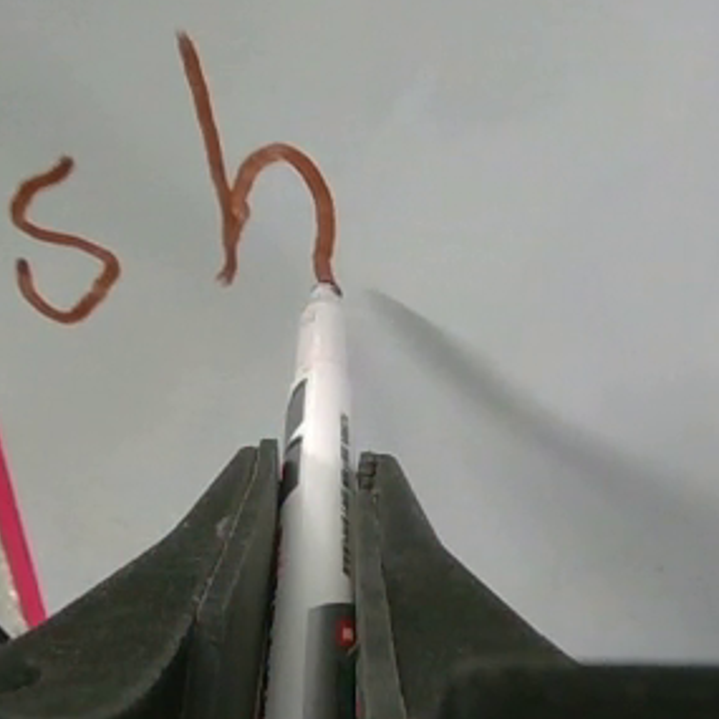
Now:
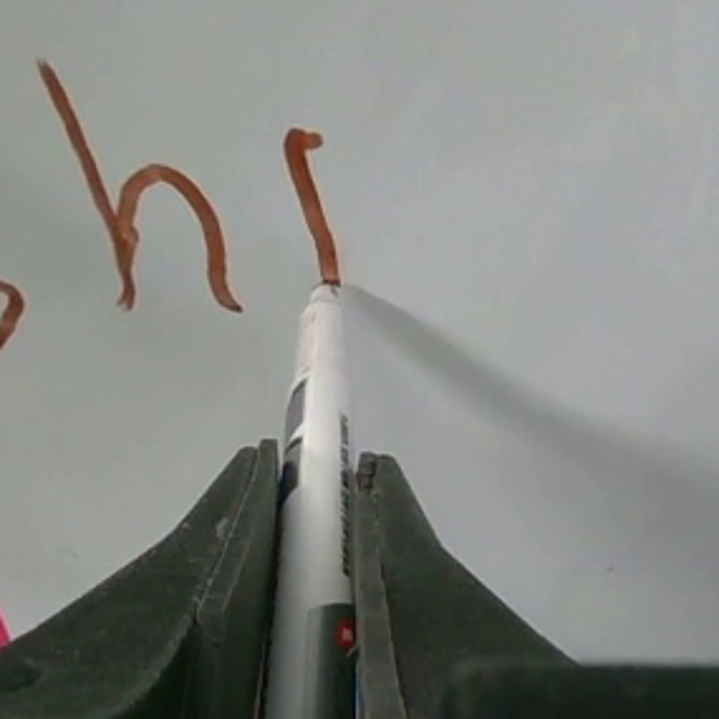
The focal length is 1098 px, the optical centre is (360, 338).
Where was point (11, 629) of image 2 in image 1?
[44, 601]
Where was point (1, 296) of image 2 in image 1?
[97, 262]
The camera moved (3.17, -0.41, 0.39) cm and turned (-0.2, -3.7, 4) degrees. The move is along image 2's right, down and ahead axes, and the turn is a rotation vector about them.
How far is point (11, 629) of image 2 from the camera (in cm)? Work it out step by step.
In image 1: (44, 601)
Lens distortion: small
With the camera's turn undone = (44, 601) rotated by (0.2, 3.7, -4) degrees = (138, 611)
Shift in x = 138 - 11 = 127 px
Pixels from centre = 138 - 360 = -222 px
Depth = (focal length × move right - pixels from centre × move ahead) / shift = (1098 × 3.17 - (-222) × 0.39) / 127 = (3480.66 - (-86.58)) / 127 = 3567.24 / 127 = 28.1 cm
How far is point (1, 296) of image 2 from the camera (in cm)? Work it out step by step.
In image 1: (97, 262)
Lens distortion: small
With the camera's turn undone = (97, 262) rotated by (0.2, 3.7, -4) degrees = (166, 275)
Shift in x = 166 - 1 = 165 px
Pixels from centre = 166 - 360 = -194 px
Depth = (focal length × move right - pixels from centre × move ahead) / shift = (1098 × 3.17 - (-194) × 0.39) / 165 = (3480.66 - (-75.66)) / 165 = 3556.32 / 165 = 21.6 cm
